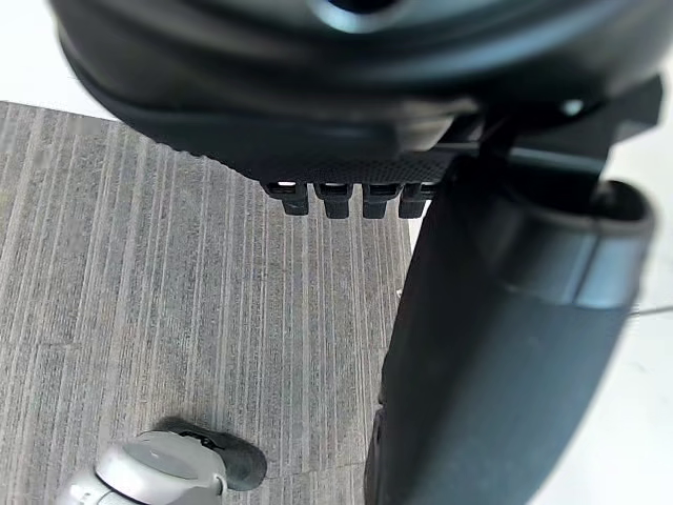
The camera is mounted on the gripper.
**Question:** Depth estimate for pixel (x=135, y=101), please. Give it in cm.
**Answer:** 4.7

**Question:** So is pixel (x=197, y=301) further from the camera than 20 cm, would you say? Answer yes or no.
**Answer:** yes

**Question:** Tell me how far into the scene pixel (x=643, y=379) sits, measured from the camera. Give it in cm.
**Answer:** 35.2

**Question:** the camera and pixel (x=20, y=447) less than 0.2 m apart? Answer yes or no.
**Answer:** no

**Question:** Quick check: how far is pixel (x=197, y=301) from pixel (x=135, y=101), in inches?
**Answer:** 23.0

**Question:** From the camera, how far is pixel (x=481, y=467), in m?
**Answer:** 0.055

